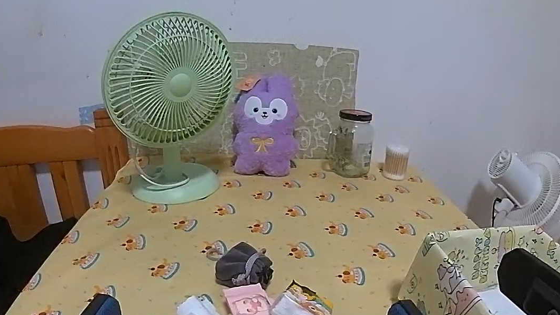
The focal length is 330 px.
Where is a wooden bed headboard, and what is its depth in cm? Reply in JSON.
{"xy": [10, 167], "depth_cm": 73.5}
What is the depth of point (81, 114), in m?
0.716
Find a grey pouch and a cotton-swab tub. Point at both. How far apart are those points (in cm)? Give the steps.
Grey pouch: at (243, 263), depth ≈ 35.4 cm
Cotton-swab tub: at (397, 160), depth ≈ 66.8 cm
Offset across the image ≈ 36.8 cm
Depth offset = 66.8 - 35.4 = 31.4 cm
Total distance = √(offset across the image² + depth offset²) = √(36.8² + 31.4²) = 48.4 cm
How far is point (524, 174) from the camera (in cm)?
62.2
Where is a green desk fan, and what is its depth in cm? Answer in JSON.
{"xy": [169, 99], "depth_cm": 44.5}
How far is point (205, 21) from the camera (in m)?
0.437
